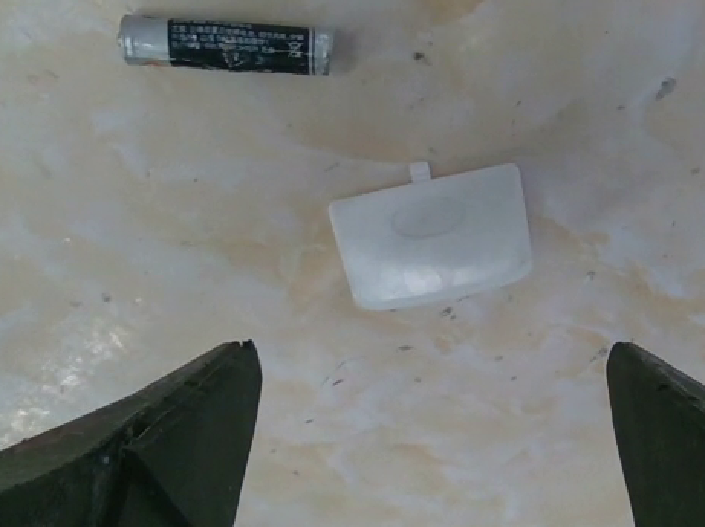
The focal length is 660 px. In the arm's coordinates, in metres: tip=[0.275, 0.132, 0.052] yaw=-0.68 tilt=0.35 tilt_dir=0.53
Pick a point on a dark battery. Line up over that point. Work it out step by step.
Dark battery: at (167, 42)
Spot straight below the gripper: (414, 281)
Error right in the image ≈ -0.050 m
Error up in the image ≈ 0.064 m
Image right, in the arm's axes = (cos(yaw), sin(yaw)) = (cos(-0.68), sin(-0.68)) = (0.778, -0.629)
Image up, in the arm's axes = (-sin(yaw), cos(yaw)) = (0.629, 0.778)
Move = error right × image right + error up × image up = -0.050 × (0.778, -0.629) + 0.064 × (0.629, 0.778) = (0.001, 0.081) m
Target = tip + move = (0.275, 0.132) + (0.001, 0.081) = (0.276, 0.213) m
Length of the move = √(0.001² + 0.081²) = 0.081 m
Lined up to begin with (within 0.02 m)? 0.081 ≥ 0.02, so no
